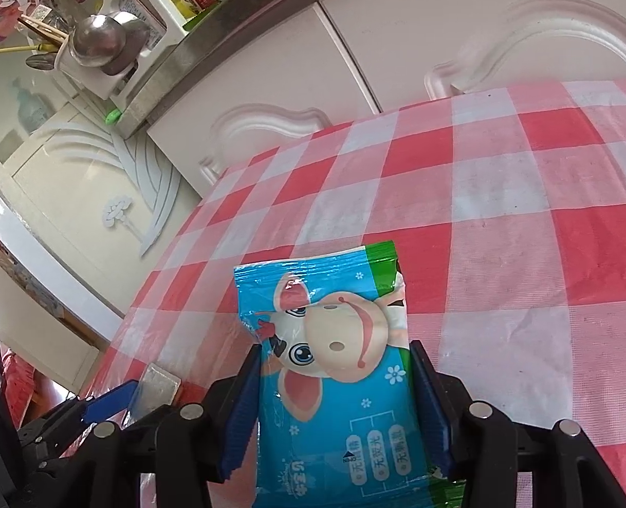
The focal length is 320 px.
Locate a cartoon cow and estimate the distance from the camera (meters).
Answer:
(336, 367), 0.106 meters

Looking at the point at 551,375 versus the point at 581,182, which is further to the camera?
the point at 581,182

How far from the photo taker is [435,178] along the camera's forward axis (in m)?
0.19

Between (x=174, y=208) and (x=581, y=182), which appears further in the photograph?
(x=174, y=208)

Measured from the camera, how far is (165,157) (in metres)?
0.59

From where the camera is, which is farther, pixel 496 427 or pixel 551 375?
pixel 551 375

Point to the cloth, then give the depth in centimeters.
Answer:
[573,254], 10.2 centimeters

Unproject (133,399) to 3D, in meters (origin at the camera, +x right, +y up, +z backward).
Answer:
(-0.144, -0.111, -0.199)

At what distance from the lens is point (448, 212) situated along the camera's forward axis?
0.16 m

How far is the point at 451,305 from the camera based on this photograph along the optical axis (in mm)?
125

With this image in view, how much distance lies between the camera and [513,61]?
0.656 ft

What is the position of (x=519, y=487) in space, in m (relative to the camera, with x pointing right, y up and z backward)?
(0.067, -0.077, -0.065)

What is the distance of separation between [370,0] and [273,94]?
6.54 inches

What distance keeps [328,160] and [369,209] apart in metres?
0.11

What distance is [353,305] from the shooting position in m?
0.11

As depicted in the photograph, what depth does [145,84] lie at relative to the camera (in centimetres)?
36.8

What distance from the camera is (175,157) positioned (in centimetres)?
51.4

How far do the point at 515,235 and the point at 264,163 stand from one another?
0.33 m

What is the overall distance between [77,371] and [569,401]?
267.1 centimetres

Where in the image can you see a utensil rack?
(89, 80)

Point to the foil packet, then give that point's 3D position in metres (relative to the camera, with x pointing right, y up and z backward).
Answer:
(157, 390), at (-0.113, -0.094, -0.189)
